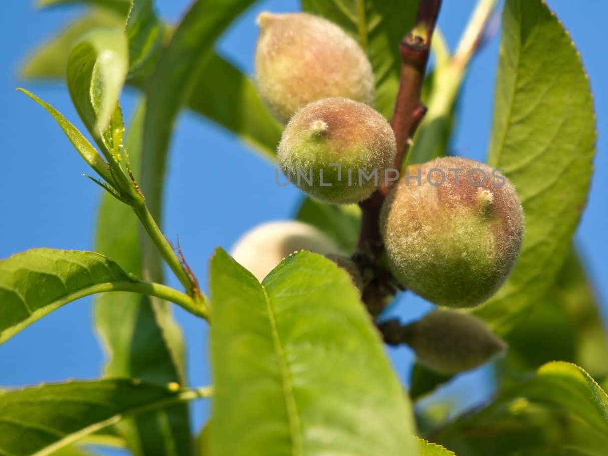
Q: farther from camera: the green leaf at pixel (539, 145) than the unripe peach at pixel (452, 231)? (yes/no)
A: Yes
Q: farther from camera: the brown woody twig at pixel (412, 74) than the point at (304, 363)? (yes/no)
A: Yes
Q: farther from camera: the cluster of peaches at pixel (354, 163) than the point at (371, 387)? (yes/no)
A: Yes
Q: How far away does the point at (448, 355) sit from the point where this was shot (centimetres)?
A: Roughly 19.4 centimetres from the viewpoint.
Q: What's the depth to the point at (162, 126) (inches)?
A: The point at (162, 126) sits about 8.7 inches away.
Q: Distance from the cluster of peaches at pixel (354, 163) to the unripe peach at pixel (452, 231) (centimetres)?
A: approx 1.8 centimetres
